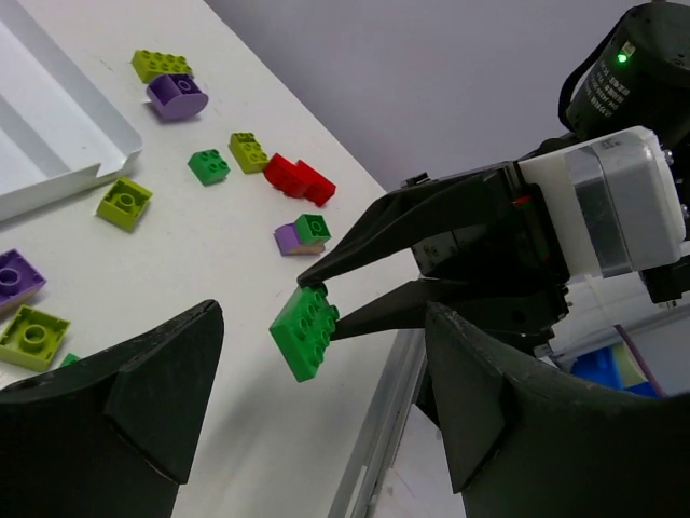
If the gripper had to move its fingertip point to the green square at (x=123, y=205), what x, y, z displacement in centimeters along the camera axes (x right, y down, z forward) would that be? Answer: [-18.2, -6.7, 22.0]
